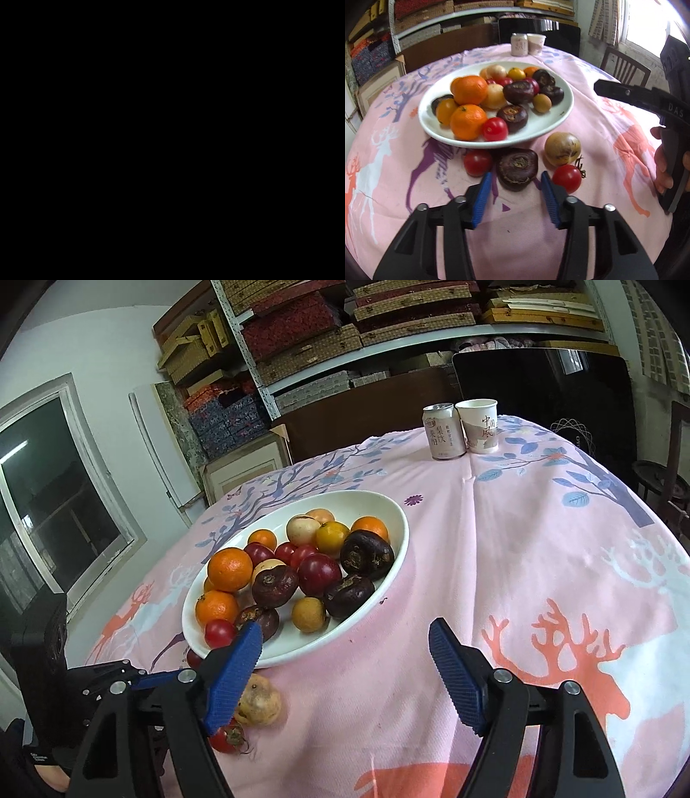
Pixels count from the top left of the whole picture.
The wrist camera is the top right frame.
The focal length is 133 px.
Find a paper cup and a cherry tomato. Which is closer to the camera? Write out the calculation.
Paper cup: pixel (535, 43), depth ≈ 38.9 cm
Cherry tomato: pixel (478, 162), depth ≈ 12.7 cm
Comparison: 12.7 < 38.9
Closer: cherry tomato
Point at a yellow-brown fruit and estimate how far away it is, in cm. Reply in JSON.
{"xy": [562, 149], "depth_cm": 12.3}
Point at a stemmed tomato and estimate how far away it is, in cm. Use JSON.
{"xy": [567, 178], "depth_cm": 11.0}
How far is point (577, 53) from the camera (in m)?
1.189
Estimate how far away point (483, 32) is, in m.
0.831
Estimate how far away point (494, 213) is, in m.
0.113
